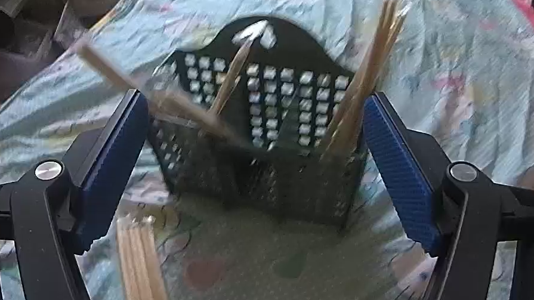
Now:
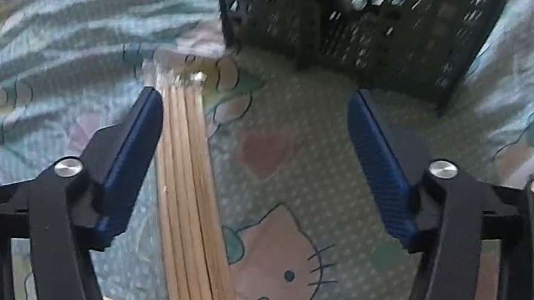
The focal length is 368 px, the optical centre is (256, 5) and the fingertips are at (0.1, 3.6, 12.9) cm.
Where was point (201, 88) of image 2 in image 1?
[152, 228]
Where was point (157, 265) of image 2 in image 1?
out of view
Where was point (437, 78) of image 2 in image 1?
[334, 211]
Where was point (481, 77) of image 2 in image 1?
[378, 200]
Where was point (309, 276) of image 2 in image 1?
out of view
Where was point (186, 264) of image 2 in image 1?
out of view
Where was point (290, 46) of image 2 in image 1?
[217, 194]
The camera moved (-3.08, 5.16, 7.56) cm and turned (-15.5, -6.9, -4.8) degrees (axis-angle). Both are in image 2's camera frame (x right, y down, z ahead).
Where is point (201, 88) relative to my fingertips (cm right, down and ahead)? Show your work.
Match in image 1: (152, 228)
Lens distortion: too large to triangulate
Estimated depth ≈ 24.8 cm
Right of the camera ≈ -3.8 cm
Down from the camera ≈ 5.8 cm
Offset = (right, down, depth) - fingertips = (-3.8, 5.8, 24.8) - (0.1, 3.6, 12.9) = (-3.9, 2.2, 11.9) cm
Between the fingers? no
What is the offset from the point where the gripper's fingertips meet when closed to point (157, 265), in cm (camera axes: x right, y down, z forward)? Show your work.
Match in image 1: out of view, so can't triangulate
Estimated depth ≈ 15.7 cm
Right of the camera ≈ -5.4 cm
Down from the camera ≈ 14.1 cm
Offset = (right, down, depth) - fingertips = (-5.4, 14.1, 15.7) - (0.1, 3.6, 12.9) = (-5.5, 10.5, 2.8) cm
Between the fingers? no
